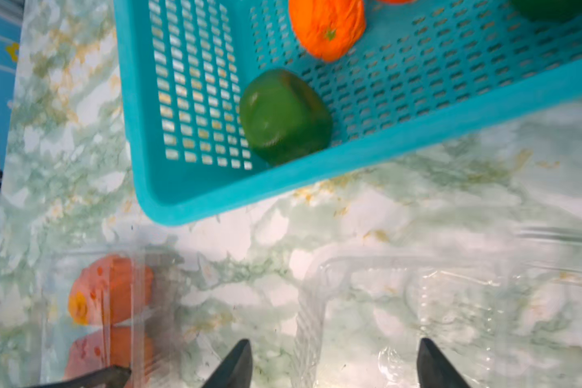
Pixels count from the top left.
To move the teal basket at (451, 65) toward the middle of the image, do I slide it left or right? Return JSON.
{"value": "left"}
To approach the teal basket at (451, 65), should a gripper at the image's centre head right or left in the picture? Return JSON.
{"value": "right"}
